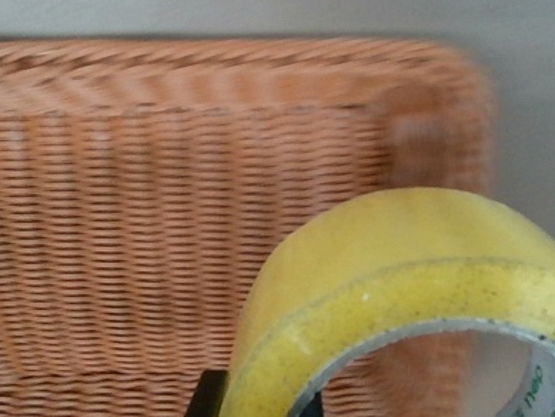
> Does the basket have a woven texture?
Yes, the basket has a woven texture.
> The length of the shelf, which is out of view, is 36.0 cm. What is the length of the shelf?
36.0 cm.
> how far away is the wicker basket at (119, 237) from the point at (534, 414)
238 millimeters
> Would you say the wicker basket at (119, 237) sits under 230 millimeters away from the camera? Write 1 for yes and 0 for no.
0
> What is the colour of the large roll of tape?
The roll of tape is yellow.
> What depth does the camera see the point at (213, 209) at?
315 millimeters
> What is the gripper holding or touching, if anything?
A roll of tape.
